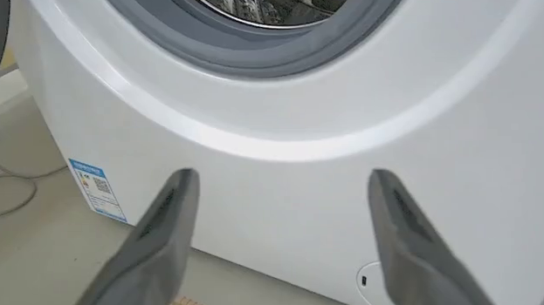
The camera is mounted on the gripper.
Query: What's the distance from my viewpoint to the point at (x=535, y=10)?
Result: 246 mm
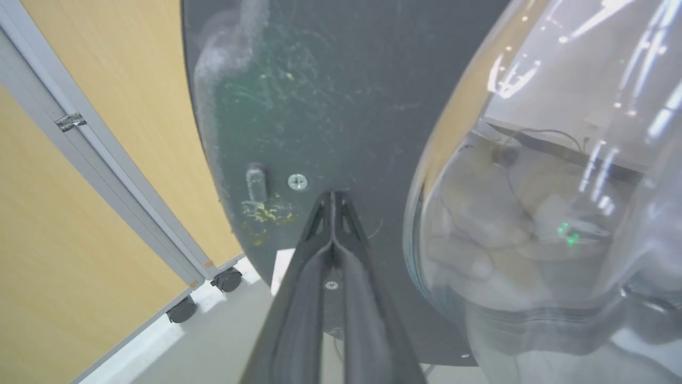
Query: What's the distance from my viewpoint to the point at (x=171, y=249)?
Result: 437 mm
